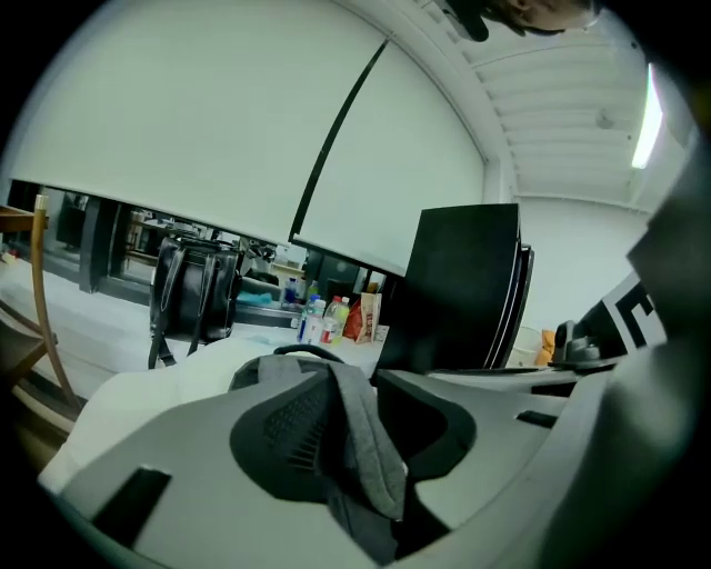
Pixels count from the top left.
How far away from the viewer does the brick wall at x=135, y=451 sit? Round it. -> Not visible
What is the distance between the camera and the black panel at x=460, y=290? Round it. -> 45 centimeters
